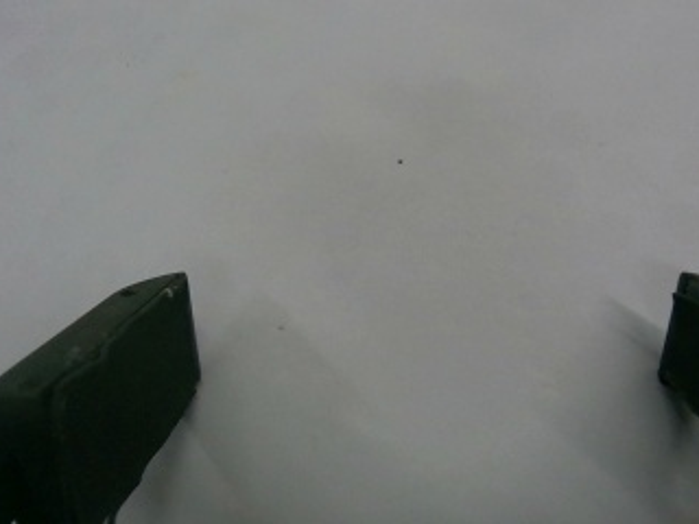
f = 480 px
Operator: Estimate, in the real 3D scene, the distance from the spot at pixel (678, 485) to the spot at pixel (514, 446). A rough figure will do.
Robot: 0.03 m
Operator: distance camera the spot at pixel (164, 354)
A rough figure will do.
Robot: 0.08 m
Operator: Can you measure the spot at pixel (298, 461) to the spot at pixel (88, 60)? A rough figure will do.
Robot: 0.13 m
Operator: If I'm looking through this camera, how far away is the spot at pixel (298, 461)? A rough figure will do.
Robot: 0.09 m
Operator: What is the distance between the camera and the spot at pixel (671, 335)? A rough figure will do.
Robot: 0.08 m
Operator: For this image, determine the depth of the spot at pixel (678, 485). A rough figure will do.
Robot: 0.08 m
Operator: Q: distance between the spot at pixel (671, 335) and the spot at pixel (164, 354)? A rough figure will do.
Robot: 0.08 m
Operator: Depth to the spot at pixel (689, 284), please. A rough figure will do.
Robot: 0.07 m
